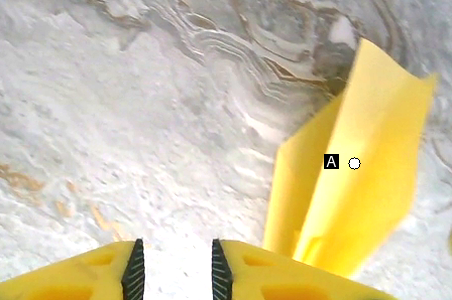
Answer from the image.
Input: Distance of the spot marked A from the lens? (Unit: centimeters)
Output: 20.4
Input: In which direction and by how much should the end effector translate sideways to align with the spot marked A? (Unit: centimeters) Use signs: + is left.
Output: -9.2
